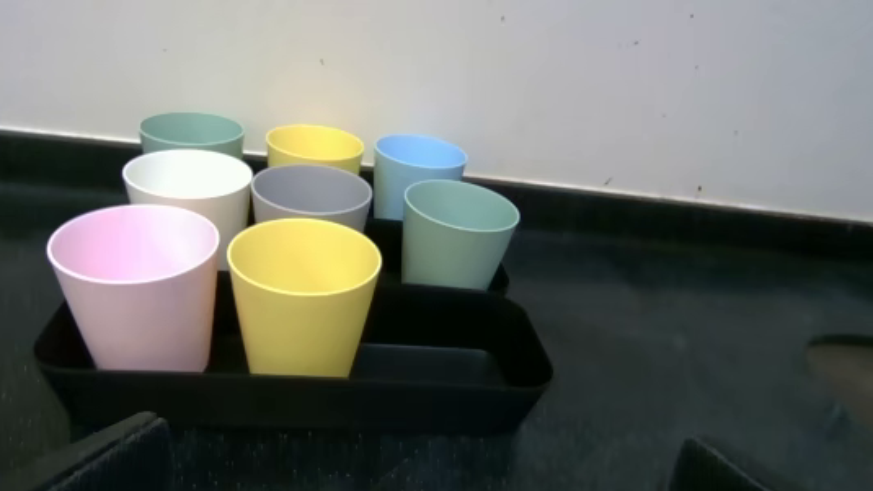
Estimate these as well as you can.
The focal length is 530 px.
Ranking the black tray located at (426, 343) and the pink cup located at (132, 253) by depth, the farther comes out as the black tray.
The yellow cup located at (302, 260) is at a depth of 30.7 cm.
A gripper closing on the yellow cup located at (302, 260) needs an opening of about 6.6 cm.
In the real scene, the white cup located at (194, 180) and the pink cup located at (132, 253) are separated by 9.8 cm, point to point.
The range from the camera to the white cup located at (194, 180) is 36.7 cm.
